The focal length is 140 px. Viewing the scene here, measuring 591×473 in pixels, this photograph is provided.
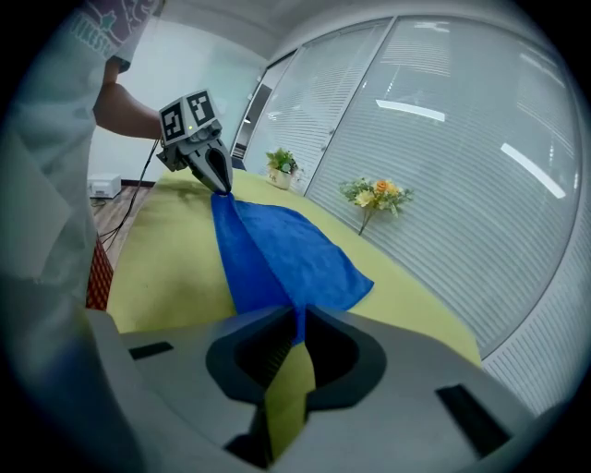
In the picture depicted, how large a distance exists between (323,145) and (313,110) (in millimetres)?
325

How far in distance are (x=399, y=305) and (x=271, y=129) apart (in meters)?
1.385

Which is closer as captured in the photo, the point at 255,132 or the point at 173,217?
the point at 173,217

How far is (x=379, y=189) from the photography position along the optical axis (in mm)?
382

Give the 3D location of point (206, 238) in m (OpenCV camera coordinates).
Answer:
(-0.116, 0.002, 0.158)

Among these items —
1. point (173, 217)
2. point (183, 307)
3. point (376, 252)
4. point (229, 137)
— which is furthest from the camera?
point (229, 137)

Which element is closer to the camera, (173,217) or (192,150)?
(173,217)

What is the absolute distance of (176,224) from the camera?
5.97 inches

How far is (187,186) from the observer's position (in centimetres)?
25.9

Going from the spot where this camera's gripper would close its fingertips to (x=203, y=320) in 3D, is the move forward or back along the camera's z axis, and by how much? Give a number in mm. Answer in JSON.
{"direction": "back", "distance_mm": 23}

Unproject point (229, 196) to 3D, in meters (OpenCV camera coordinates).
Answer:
(-0.143, -0.085, 0.268)

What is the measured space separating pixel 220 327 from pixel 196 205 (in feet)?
0.742

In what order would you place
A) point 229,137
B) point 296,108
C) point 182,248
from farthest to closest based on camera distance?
1. point 229,137
2. point 296,108
3. point 182,248

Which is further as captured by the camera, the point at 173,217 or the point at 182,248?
the point at 173,217

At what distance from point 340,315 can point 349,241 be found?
33.3cm

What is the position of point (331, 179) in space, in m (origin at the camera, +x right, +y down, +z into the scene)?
(0.158, -0.274, 0.630)

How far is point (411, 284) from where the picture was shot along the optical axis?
1.057 feet

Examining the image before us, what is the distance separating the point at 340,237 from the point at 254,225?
24.7 centimetres

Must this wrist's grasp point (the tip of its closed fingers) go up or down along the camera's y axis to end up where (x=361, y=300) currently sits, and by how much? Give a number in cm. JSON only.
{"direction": "down", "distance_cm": 4.0}

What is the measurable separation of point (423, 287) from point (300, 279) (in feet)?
1.480

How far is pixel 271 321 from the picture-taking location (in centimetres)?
7.6

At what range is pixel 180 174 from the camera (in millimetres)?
300

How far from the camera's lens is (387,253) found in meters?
0.460

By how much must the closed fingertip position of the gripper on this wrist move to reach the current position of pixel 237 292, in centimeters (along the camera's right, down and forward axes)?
(-5.3, 0.2, 2.0)

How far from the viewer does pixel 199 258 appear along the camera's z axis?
129mm

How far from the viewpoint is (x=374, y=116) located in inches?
17.87

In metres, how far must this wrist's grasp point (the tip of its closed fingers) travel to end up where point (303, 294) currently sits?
0.046
